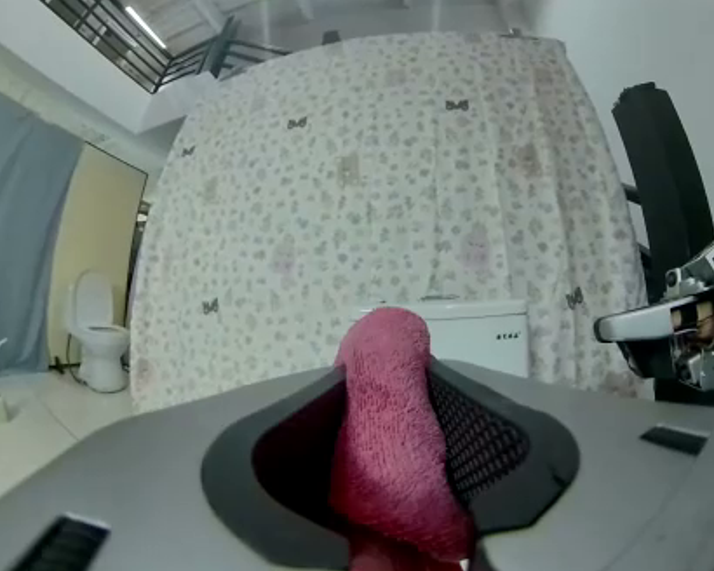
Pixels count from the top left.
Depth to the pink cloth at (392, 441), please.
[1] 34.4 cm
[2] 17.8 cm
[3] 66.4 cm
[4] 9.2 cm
[4] 9.2 cm
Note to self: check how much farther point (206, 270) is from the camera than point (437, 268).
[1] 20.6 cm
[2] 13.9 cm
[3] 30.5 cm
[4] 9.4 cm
[1] 20.6 cm
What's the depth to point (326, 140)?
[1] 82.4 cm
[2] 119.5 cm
[1] 82.4 cm
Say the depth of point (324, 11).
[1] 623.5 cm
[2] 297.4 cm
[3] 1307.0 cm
[2] 297.4 cm
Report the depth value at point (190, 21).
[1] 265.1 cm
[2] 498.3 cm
[1] 265.1 cm
